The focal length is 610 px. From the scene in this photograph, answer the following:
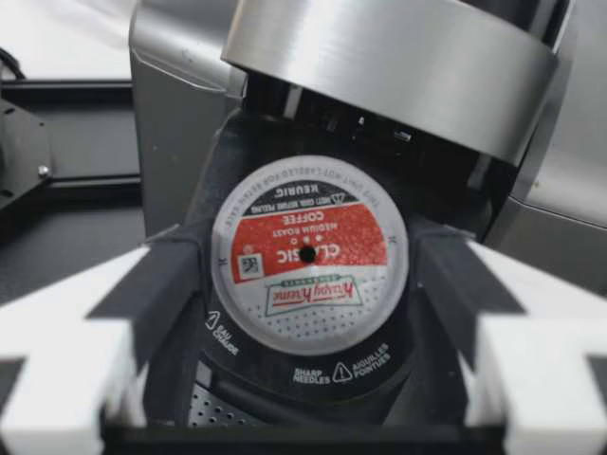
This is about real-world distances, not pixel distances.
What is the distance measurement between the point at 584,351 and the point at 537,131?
195mm

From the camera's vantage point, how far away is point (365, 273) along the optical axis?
0.12 m

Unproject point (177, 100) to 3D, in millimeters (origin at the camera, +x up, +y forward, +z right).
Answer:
(59, 262, -53)

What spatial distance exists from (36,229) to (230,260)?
19.09 inches

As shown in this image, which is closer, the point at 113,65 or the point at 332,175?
the point at 332,175

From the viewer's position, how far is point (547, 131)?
238 mm

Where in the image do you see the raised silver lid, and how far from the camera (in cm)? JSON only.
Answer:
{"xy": [398, 57], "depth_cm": 14.5}

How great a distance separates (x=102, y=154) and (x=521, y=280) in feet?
1.97

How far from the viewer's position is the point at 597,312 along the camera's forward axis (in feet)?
0.23

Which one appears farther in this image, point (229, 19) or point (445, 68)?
point (229, 19)

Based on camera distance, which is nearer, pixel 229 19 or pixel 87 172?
pixel 229 19

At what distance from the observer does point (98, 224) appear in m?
0.57

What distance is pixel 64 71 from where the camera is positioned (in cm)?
71.8

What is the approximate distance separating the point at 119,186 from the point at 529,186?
0.44 meters

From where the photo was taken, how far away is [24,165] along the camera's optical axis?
1.820 ft

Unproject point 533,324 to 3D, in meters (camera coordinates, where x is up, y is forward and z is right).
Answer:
(-0.010, 0.068, 0.026)

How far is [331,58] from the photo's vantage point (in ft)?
0.48

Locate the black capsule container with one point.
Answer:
(313, 384)

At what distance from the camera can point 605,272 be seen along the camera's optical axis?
0.25 meters
